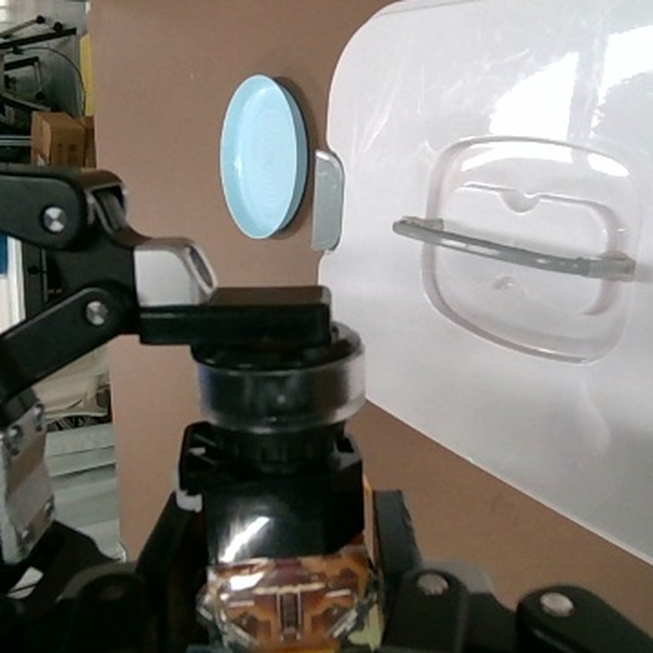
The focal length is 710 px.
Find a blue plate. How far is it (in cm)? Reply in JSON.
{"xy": [262, 140], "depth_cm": 81.7}
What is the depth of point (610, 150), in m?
0.29
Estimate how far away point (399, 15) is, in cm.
38.4
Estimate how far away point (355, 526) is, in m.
0.14
